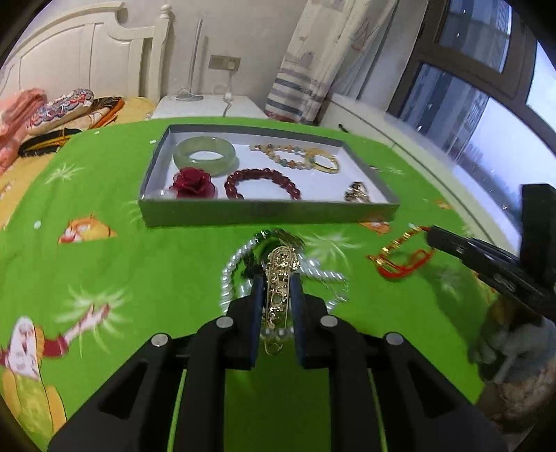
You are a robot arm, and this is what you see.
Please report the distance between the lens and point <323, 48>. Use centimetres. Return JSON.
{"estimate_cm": 72.1}
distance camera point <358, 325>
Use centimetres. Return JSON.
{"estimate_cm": 15.5}
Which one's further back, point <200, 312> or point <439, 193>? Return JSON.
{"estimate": "point <439, 193>"}
